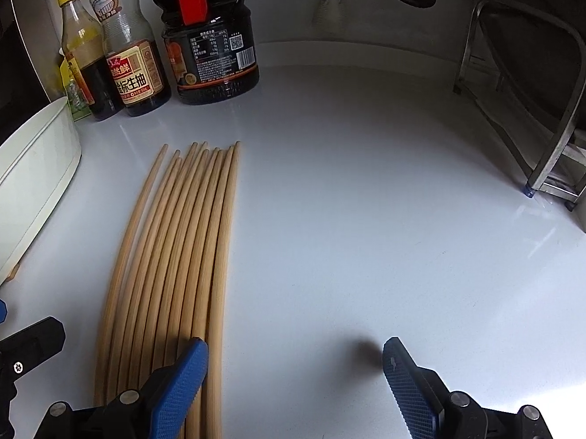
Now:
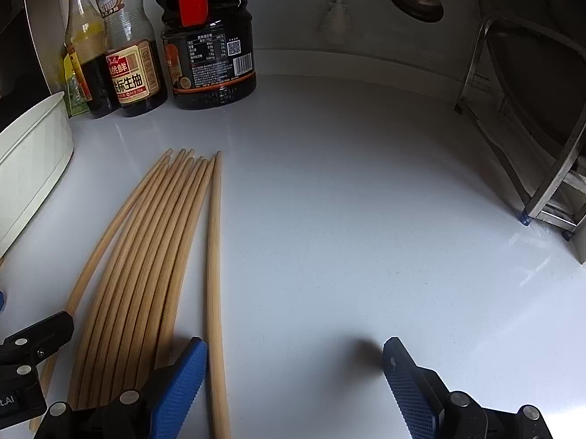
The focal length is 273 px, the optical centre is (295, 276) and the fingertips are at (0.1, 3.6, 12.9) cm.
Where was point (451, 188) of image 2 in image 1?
[455, 167]
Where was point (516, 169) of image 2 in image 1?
[517, 144]
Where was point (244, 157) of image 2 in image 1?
[253, 150]
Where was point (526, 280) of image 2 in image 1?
[533, 252]
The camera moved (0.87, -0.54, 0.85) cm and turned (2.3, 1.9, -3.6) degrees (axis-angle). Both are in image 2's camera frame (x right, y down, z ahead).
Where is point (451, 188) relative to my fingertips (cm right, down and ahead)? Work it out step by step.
Match in image 1: (455, 167)
Lens distortion: too large to triangulate
Depth by eye ≈ 18.4 cm
Right of the camera ≈ 12.5 cm
Down from the camera ≈ -7.1 cm
Offset = (right, down, depth) - fingertips = (12.5, -7.1, 18.4) - (0.1, 3.6, 12.9) = (12.4, -10.7, 5.5) cm
Between the fingers? no
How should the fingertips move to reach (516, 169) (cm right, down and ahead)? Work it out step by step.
Match in image 1: (517, 144)
Lens distortion: too large to triangulate
Depth by eye ≈ 17.3 cm
Right of the camera ≈ 20.2 cm
Down from the camera ≈ -9.8 cm
Offset = (right, down, depth) - fingertips = (20.2, -9.8, 17.3) - (0.1, 3.6, 12.9) = (20.1, -13.4, 4.4) cm
Between the fingers? no
